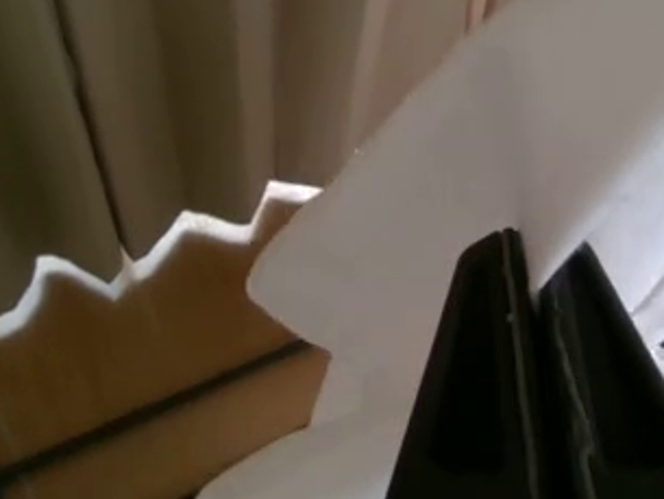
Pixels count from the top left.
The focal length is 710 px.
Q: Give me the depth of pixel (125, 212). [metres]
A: 1.216 metres
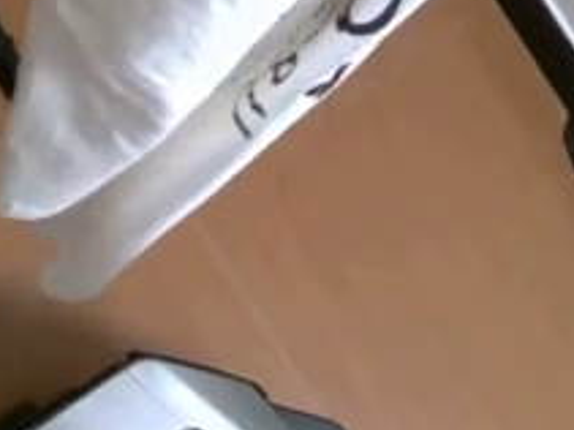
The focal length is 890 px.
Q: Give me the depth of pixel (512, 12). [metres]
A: 1.756 metres
